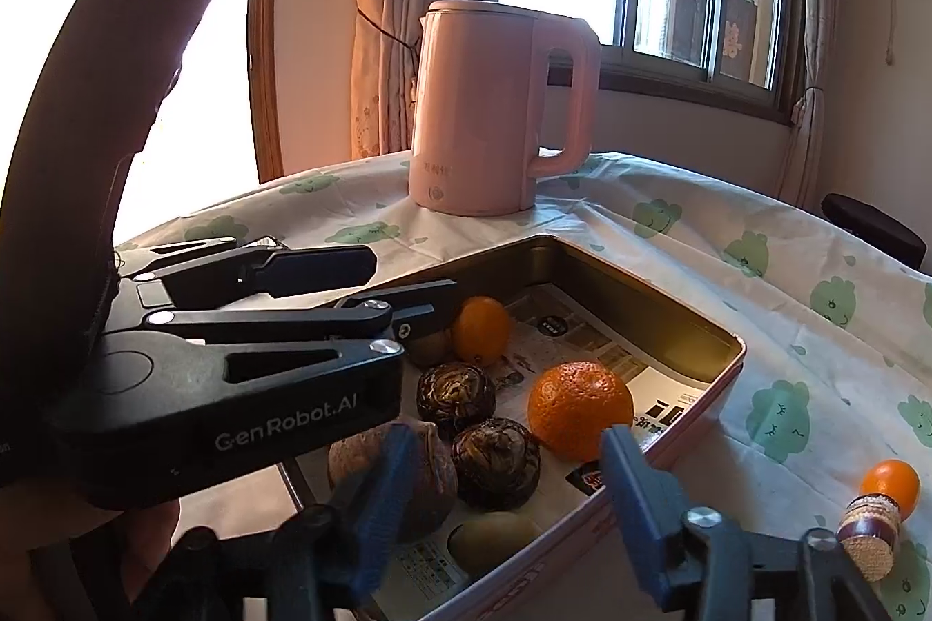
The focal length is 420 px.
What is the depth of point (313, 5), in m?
0.699
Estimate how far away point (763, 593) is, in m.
0.060
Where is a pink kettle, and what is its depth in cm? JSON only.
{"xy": [484, 54], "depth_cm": 32.6}
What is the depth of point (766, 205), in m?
0.344
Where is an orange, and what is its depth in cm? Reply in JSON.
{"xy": [576, 400], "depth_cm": 16.5}
